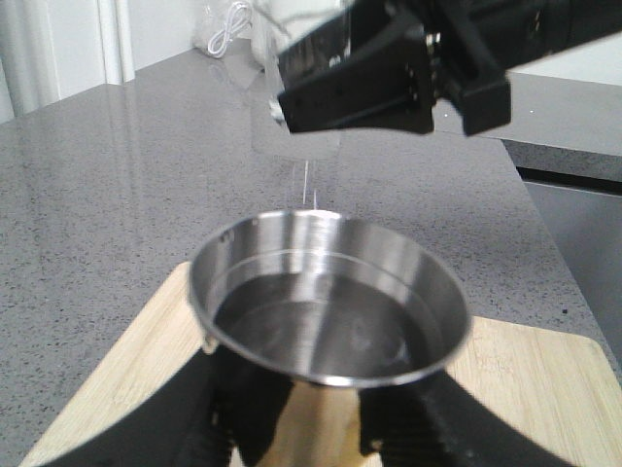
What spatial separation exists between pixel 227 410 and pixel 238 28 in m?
1.108

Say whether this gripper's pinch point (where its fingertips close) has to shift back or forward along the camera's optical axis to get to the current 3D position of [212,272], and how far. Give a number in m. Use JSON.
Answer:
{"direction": "back", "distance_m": 0.023}

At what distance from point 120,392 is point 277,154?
38.2 centimetres

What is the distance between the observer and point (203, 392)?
0.272 feet

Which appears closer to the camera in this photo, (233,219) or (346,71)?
(346,71)

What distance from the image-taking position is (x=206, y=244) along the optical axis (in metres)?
0.090

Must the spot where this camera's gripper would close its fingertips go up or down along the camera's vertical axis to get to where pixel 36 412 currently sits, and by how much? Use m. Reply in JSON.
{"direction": "down", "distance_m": 0.065}

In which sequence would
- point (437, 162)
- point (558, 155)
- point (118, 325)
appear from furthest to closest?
point (558, 155), point (437, 162), point (118, 325)

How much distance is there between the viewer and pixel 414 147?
65.4 centimetres

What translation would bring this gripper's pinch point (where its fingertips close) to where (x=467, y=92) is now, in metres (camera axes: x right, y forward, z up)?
(0.061, 0.070, 0.080)

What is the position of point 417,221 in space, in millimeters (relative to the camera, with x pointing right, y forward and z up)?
(102, 463, -7)

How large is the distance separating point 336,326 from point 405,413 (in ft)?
0.113

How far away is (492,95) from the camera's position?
0.186 meters

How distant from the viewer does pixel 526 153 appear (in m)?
0.738

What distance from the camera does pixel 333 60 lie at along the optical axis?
24.7 centimetres

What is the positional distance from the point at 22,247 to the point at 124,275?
0.283ft

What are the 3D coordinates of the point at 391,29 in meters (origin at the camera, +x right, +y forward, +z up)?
(0.037, 0.225, 0.086)

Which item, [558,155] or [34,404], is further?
[558,155]

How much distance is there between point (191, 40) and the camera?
3.436ft

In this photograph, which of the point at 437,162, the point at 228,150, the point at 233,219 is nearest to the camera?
the point at 233,219

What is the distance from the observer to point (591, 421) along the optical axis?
0.254 m

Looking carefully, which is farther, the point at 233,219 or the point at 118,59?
the point at 118,59

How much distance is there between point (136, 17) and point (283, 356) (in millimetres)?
871

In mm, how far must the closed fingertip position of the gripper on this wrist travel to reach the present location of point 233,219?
323

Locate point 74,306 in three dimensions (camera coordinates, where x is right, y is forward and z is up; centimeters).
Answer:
(-15.2, 31.0, -5.9)

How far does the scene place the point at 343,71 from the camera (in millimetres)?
222

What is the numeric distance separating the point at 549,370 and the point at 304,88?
21.5 cm
